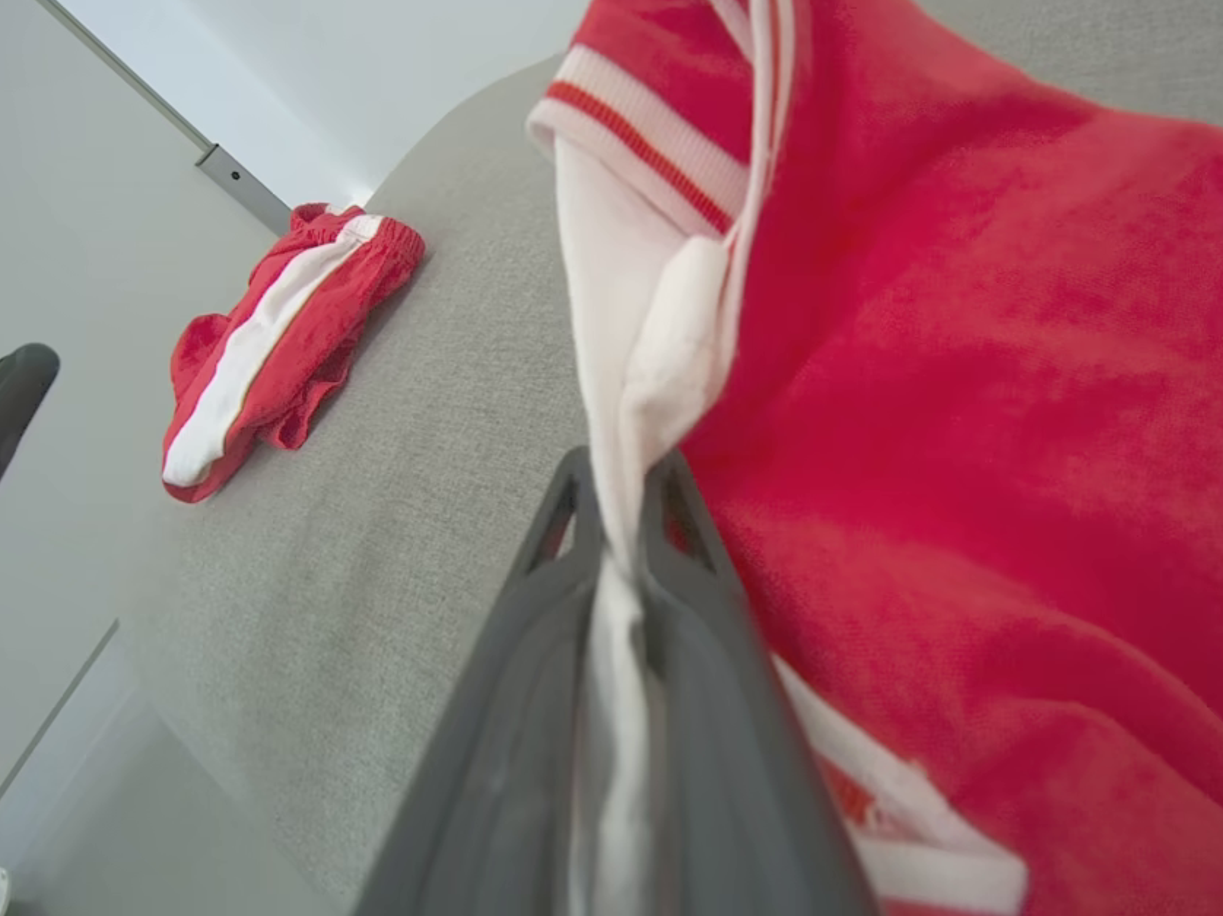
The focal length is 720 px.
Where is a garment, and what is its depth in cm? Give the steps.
Location: (260, 358)
Edge pixels: (170, 494), (363, 212)
Span in pixels = sqrt((363 - 170)**2 + (494 - 212)**2) = 342 px
Physical span ~ 17.9 cm
Distance = focal length * physical span / span in pixels = 720 * 17.9 / 342 = 37.7 cm
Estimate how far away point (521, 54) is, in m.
0.74
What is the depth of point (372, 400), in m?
0.34
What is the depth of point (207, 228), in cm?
101.8
